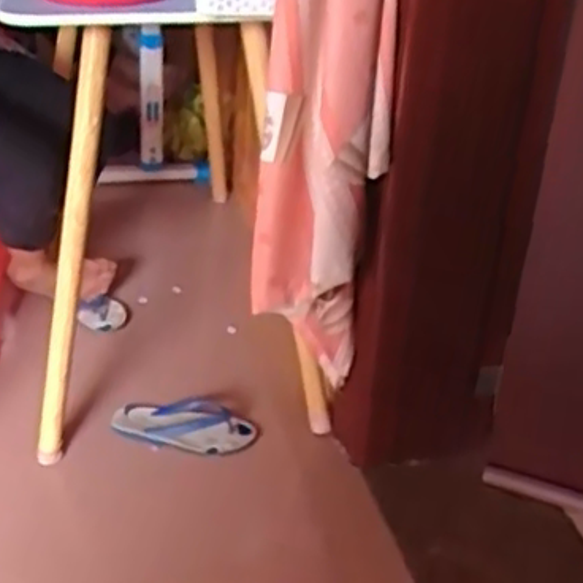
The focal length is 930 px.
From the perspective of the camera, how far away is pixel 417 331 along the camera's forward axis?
166.1 cm

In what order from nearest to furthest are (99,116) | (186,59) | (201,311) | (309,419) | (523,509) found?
1. (99,116)
2. (523,509)
3. (309,419)
4. (201,311)
5. (186,59)

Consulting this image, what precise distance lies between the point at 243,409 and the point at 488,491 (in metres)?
0.435

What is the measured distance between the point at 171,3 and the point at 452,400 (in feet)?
2.652

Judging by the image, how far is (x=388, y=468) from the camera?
156.4cm

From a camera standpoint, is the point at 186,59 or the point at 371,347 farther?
the point at 186,59

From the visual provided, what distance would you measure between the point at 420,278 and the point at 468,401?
0.234 metres

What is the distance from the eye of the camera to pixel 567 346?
1.494 meters

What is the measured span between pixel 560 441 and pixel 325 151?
640 mm

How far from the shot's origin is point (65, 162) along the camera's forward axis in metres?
1.327

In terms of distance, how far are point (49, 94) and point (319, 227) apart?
54.9 centimetres

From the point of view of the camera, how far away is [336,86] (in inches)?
50.79

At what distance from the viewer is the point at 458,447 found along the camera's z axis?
161.0 cm

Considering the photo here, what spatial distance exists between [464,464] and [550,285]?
0.331m

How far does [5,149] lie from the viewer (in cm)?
137.9

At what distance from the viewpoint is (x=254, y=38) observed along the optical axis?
1.336 m

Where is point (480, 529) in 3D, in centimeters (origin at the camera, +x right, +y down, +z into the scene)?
(29.0, 36.6, 147.8)

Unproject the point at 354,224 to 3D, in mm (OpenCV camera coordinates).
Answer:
(86, -93, 1282)

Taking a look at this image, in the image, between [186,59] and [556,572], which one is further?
[186,59]

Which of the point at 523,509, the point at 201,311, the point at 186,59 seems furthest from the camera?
the point at 186,59

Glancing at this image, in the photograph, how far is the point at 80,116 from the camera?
1294mm

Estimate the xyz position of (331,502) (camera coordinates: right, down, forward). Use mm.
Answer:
(63, 334, 1505)

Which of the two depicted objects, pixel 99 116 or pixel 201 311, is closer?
pixel 99 116
